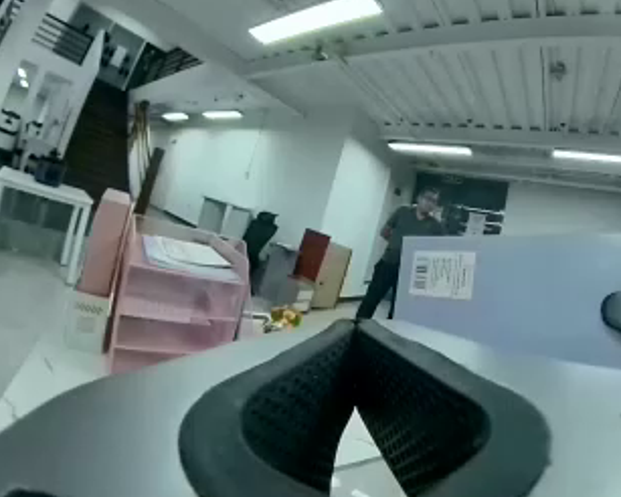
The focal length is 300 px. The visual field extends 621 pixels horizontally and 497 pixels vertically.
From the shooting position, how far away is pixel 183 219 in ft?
19.22

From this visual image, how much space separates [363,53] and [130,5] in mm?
2488

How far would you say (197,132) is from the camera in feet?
19.58

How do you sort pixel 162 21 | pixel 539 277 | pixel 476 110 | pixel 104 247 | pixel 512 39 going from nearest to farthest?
pixel 539 277
pixel 104 247
pixel 512 39
pixel 162 21
pixel 476 110

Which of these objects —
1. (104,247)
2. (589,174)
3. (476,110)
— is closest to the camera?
(104,247)

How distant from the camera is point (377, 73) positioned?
2.90 m

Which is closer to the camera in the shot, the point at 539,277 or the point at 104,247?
the point at 539,277

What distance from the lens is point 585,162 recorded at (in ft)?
10.34

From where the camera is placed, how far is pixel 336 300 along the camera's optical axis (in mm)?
4387

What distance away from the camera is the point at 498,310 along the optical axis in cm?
22.4

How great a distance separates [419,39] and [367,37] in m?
0.56

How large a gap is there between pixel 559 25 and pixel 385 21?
136.2cm

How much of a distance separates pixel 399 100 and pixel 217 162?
3539 millimetres

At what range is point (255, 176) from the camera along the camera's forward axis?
4.82 meters

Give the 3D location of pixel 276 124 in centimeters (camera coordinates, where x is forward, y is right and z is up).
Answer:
(469.8, -60.1, 199.8)

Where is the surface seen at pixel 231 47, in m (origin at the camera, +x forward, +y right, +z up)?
(3.166, -1.041, 2.381)

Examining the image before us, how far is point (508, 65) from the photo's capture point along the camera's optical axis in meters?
2.00

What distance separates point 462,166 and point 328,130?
2.32 m

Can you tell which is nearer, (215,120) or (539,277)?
(539,277)

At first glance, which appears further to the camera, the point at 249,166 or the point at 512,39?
the point at 249,166

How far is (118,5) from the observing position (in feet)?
7.34

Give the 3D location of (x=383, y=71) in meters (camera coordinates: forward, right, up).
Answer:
(2.814, 0.756, 1.874)

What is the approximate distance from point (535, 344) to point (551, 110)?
11.693 feet
